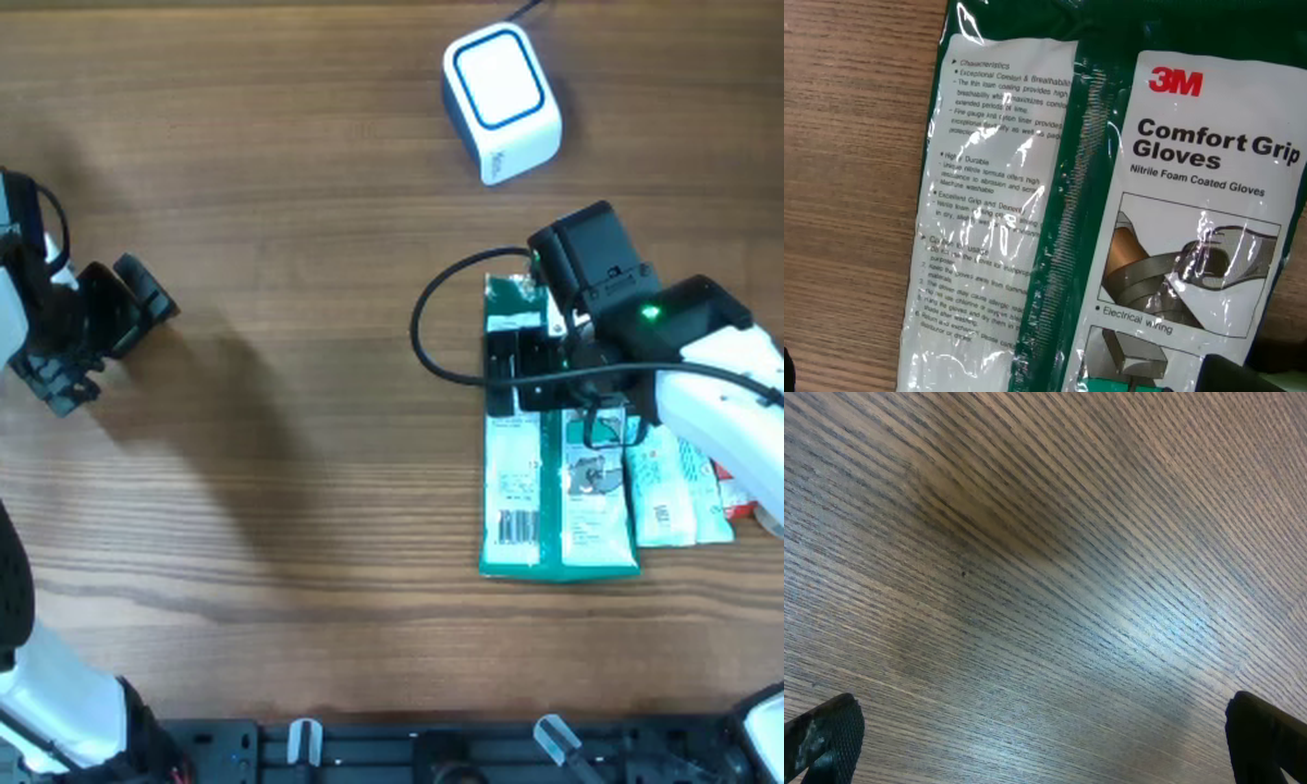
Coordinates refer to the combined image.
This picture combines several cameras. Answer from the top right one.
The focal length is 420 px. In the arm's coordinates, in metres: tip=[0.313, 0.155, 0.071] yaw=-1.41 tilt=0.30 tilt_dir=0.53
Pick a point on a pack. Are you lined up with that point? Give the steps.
Pack: pixel (999, 222)
Where the gripper would land: (1014, 288)
Error right in the image ≈ -0.006 m
Error up in the image ≈ 0.024 m
Image right, in the arm's axes = (cos(yaw), sin(yaw)) = (cos(-1.41), sin(-1.41)) = (0.160, -0.987)
Image up, in the arm's axes = (-sin(yaw), cos(yaw)) = (0.987, 0.160)
Move = error right × image right + error up × image up = -0.006 × (0.160, -0.987) + 0.024 × (0.987, 0.160) = (0.023, 0.010) m
New position = tip + move = (0.313, 0.155) + (0.023, 0.010) = (0.336, 0.165) m
Length of the move = √(0.023² + 0.010²) = 0.025 m
Lined up (within 0.02 m)? 0.025 ≥ 0.02, so no
